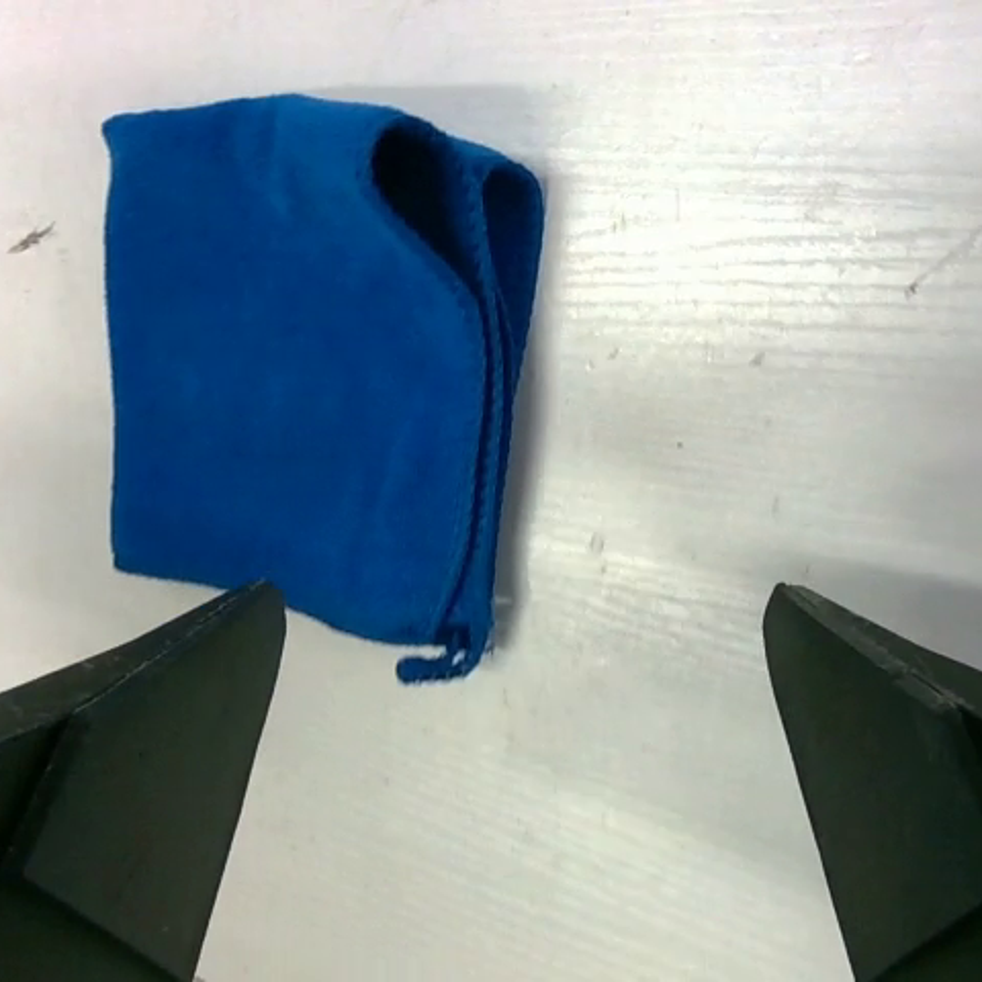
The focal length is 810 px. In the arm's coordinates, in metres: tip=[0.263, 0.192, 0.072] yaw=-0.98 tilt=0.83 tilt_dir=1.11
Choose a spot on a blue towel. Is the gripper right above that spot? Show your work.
Blue towel: at (320, 264)
Where the gripper would land: (637, 520)
Gap right in the image ≈ -0.083 m
Gap up in the image ≈ 0.065 m
Image right, in the arm's axes = (cos(yaw), sin(yaw)) = (cos(-0.98), sin(-0.98)) = (0.557, -0.830)
Image up, in the arm's axes = (-sin(yaw), cos(yaw)) = (0.830, 0.557)
Move = gap right × image right + gap up × image up = -0.083 × (0.557, -0.830) + 0.065 × (0.830, 0.557) = (0.008, 0.105) m
Goal = tip + move = (0.263, 0.192) + (0.008, 0.105) = (0.271, 0.297) m
Length of the move = √(0.008² + 0.105²) = 0.105 m
Lined up (within 0.02 m)? 0.105 ≥ 0.02, so no
